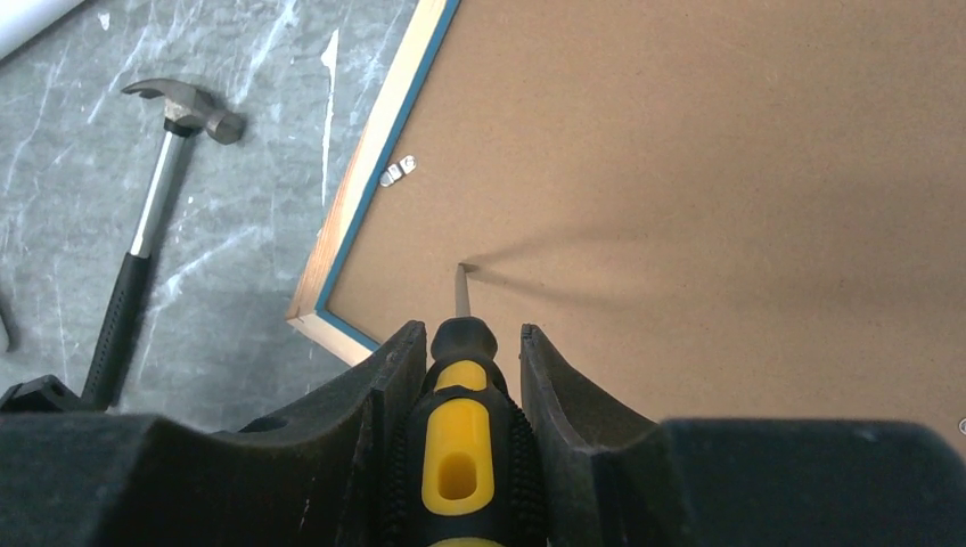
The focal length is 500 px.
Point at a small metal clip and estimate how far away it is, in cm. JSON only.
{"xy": [396, 170], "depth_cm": 27.0}
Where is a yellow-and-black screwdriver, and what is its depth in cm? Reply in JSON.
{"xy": [488, 472], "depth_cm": 3.1}
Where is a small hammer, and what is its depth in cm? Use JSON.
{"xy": [193, 114], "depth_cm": 29.4}
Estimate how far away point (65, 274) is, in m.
0.361
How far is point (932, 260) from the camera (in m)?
0.205
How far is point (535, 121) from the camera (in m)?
0.247
